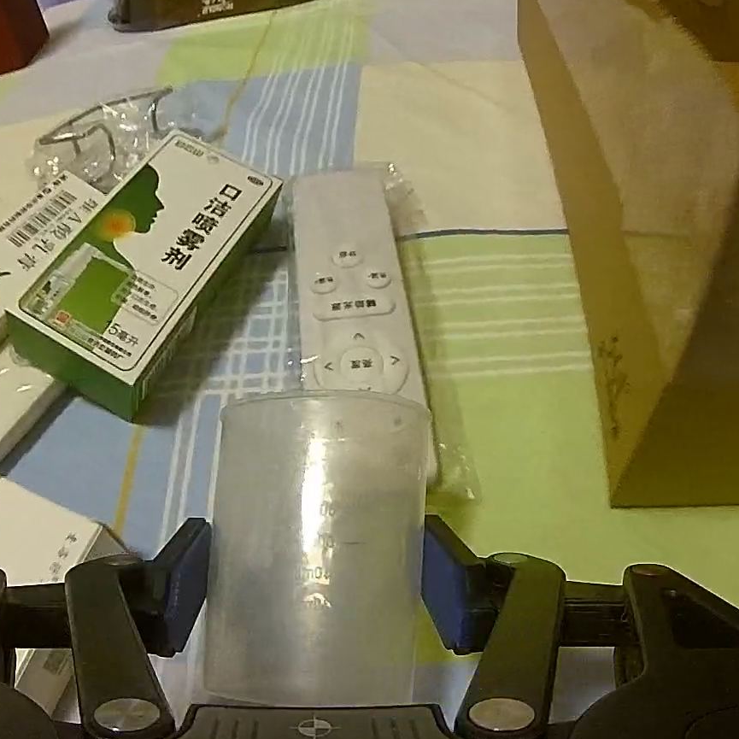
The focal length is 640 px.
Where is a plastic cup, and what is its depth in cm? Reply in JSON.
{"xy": [317, 513], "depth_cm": 11.7}
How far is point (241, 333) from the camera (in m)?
0.242
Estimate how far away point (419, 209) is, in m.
0.272
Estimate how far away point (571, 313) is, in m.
0.225
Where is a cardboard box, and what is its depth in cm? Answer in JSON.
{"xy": [108, 313], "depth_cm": 20.9}
